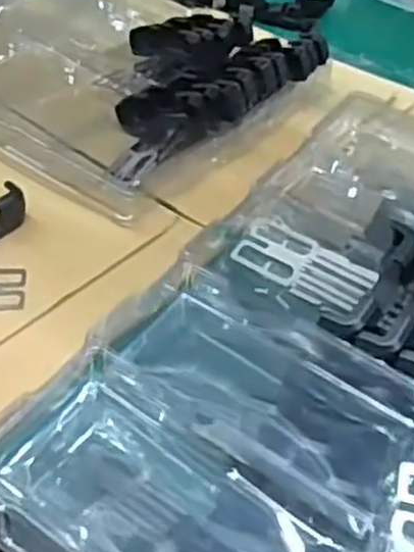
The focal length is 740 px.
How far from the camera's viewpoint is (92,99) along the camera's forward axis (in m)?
0.762

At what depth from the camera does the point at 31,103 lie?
0.754 m

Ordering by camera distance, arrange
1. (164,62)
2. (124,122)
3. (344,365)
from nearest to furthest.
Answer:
(344,365)
(124,122)
(164,62)

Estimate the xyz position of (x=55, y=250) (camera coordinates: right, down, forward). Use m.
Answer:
(-0.127, -0.021, 0.611)

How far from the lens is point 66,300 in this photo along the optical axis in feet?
1.883

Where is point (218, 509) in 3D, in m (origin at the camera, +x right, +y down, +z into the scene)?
(0.005, 0.125, 0.418)

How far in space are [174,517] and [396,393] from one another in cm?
14.9

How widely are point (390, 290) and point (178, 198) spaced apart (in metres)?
0.234

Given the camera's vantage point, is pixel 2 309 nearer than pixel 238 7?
Yes

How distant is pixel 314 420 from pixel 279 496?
0.260 ft

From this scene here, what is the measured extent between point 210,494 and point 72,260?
251 mm

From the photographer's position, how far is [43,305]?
0.569 metres

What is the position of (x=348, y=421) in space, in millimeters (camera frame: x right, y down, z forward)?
(89, 91, 494)

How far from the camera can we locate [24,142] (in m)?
0.649

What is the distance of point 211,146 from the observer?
712mm

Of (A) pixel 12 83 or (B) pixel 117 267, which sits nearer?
(B) pixel 117 267

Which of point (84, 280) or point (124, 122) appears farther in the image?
point (124, 122)

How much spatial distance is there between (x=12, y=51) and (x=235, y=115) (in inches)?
11.58

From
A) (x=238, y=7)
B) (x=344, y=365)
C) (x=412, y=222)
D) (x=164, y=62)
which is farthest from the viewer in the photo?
(x=238, y=7)

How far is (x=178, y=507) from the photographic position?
1.357 ft

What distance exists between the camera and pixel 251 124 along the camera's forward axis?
2.440ft

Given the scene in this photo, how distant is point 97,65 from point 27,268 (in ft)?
1.000

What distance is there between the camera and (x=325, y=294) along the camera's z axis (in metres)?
0.521
